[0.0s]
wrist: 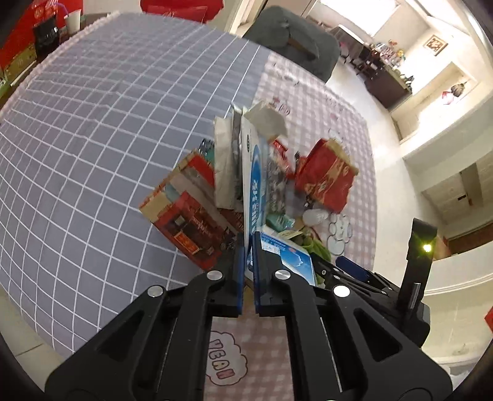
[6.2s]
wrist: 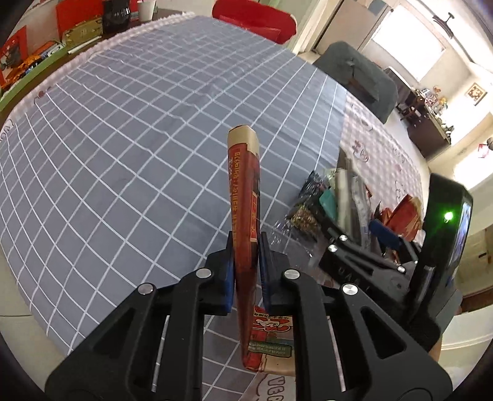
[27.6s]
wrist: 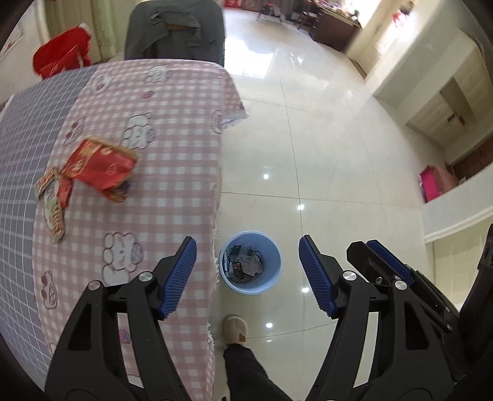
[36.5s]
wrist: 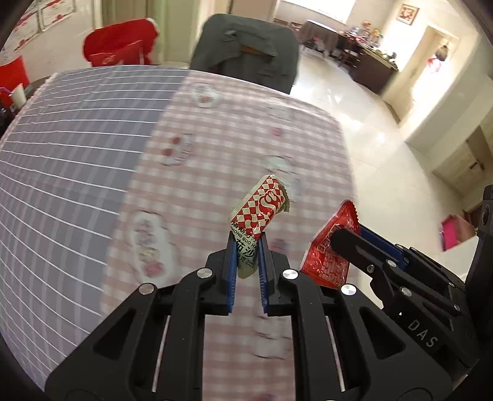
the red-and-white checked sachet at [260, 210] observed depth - 0.12 m.
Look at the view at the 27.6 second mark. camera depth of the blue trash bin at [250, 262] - 0.84 m.
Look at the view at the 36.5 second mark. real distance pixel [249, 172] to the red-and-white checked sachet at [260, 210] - 0.15 m.
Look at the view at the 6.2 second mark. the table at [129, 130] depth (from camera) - 0.21 m.
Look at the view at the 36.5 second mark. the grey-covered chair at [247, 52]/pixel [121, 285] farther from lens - The grey-covered chair at [247, 52].
